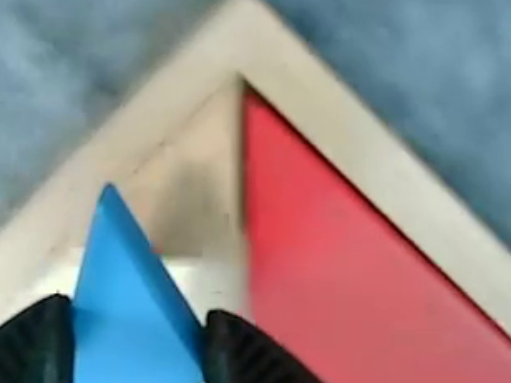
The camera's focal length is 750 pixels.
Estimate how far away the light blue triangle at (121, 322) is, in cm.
12.0
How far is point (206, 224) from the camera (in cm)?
13.2
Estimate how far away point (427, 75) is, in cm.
12.6
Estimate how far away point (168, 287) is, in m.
0.12
